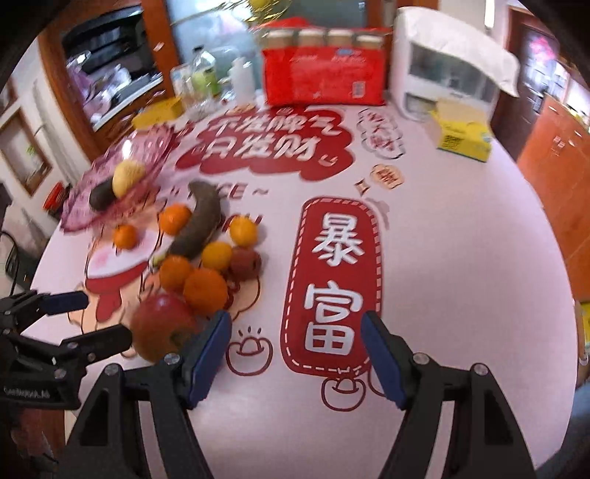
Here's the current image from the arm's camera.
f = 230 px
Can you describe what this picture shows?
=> A robot gripper reaches over a table with a pink cover printed with red designs and Chinese characters, where fruit, a pink bowl, a red package and other household items are set out.
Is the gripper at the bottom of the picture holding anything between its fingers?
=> No, the gripper's fingers are open with nothing held between them.
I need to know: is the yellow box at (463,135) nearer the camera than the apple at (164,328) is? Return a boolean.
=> false
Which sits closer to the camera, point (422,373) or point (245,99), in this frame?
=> point (422,373)
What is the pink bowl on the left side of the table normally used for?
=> Holding or serving fruit and other food
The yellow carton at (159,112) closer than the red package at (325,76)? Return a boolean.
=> false
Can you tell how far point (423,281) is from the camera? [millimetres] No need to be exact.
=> roughly 214 millimeters
